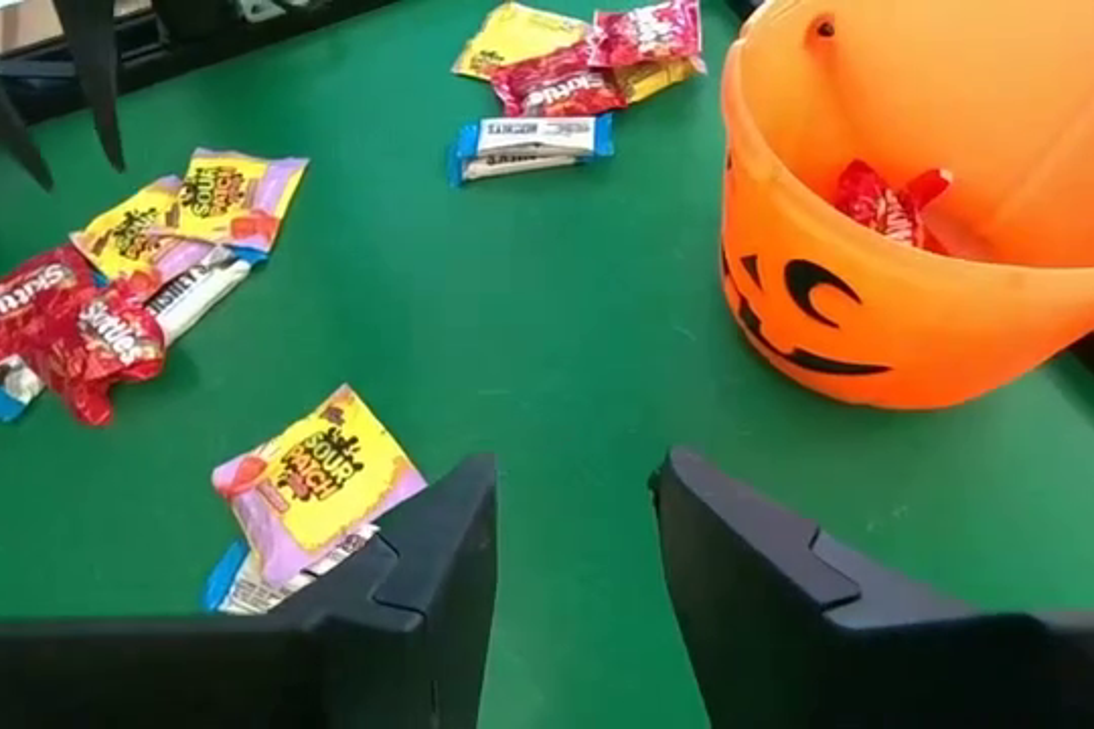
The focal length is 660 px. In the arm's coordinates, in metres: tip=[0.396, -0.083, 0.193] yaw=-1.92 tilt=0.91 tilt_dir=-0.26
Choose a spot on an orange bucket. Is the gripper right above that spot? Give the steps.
Orange bucket: at (999, 92)
Spot straight below the gripper: (601, 649)
Offset right in the image ≈ 0.195 m
Offset up in the image ≈ 0.221 m
Image right, in the arm's axes = (cos(yaw), sin(yaw)) = (cos(-1.92), sin(-1.92)) = (-0.342, -0.940)
Image up, in the arm's axes = (-sin(yaw), cos(yaw)) = (0.940, -0.342)
Move = offset right × image right + offset up × image up = 0.195 × (-0.342, -0.940) + 0.221 × (0.940, -0.342) = (0.141, -0.259) m
Goal = tip + move = (0.396, -0.083) + (0.141, -0.259) = (0.537, -0.342) m
Distance to move = √(0.141² + (-0.259)²) = 0.295 m
Lined up (within 0.02 m)? 0.295 ≥ 0.02, so no
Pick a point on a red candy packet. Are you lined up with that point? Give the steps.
Red candy packet: at (548, 84)
Spot straight below the gripper: (601, 649)
Offset right in the image ≈ -0.015 m
Offset up in the image ≈ 0.342 m
Image right, in the arm's axes = (cos(yaw), sin(yaw)) = (cos(-1.92), sin(-1.92)) = (-0.342, -0.940)
Image up, in the arm's axes = (-sin(yaw), cos(yaw)) = (0.940, -0.342)
Move = offset right × image right + offset up × image up = -0.015 × (-0.342, -0.940) + 0.342 × (0.940, -0.342) = (0.327, -0.103) m
Goal = tip + move = (0.396, -0.083) + (0.327, -0.103) = (0.723, -0.186) m
Distance to move = √(0.327² + (-0.103)²) = 0.343 m
Lined up (within 0.02 m)? 0.343 ≥ 0.02, so no
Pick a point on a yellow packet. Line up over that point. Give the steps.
Yellow packet: at (329, 474)
Spot straight below the gripper: (601, 649)
Offset right in the image ≈ -0.126 m
Offset up in the image ≈ 0.078 m
Image right, in the arm's axes = (cos(yaw), sin(yaw)) = (cos(-1.92), sin(-1.92)) = (-0.342, -0.940)
Image up, in the arm's axes = (-sin(yaw), cos(yaw)) = (0.940, -0.342)
Move = offset right × image right + offset up × image up = -0.126 × (-0.342, -0.940) + 0.078 × (0.940, -0.342) = (0.116, 0.092) m
Goal = tip + move = (0.396, -0.083) + (0.116, 0.092) = (0.512, 0.009) m
Distance to move = √(0.116² + 0.092²) = 0.148 m
Lined up before the move (within 0.02 m)? 0.148 ≥ 0.02, so no
